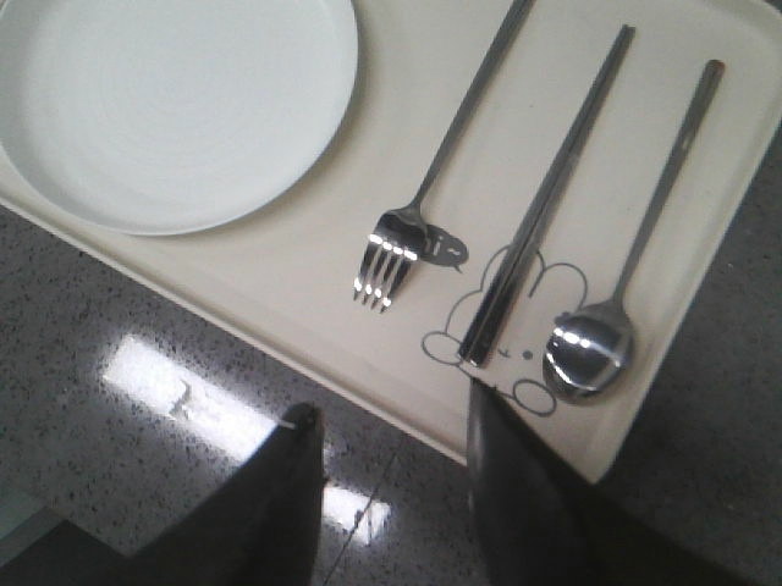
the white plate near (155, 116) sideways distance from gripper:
12.4 centimeters to the left
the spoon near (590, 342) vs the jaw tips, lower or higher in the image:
higher
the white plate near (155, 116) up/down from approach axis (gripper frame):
4.0 centimeters up
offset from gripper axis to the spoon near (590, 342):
8.7 centimeters to the right / 5.0 centimeters down
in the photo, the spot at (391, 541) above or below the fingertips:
below
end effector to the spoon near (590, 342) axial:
14.5 centimeters
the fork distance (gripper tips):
17.6 centimeters
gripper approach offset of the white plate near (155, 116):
22.4 centimeters
